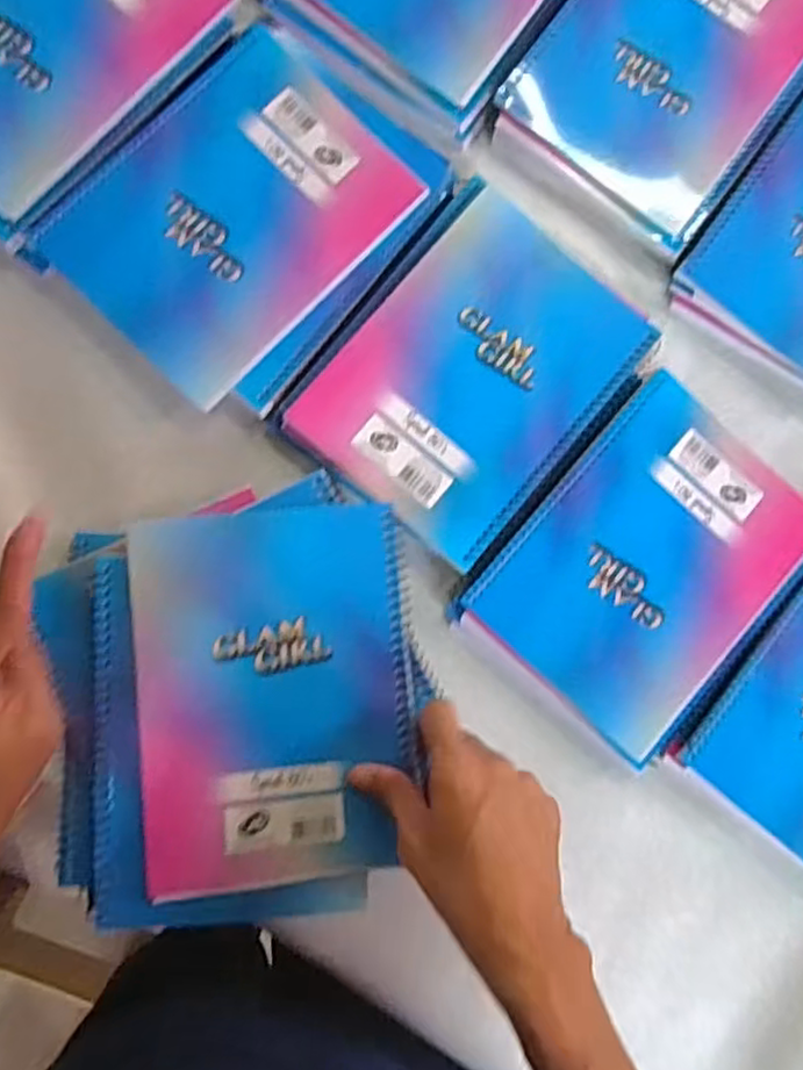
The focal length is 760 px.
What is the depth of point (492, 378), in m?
0.469
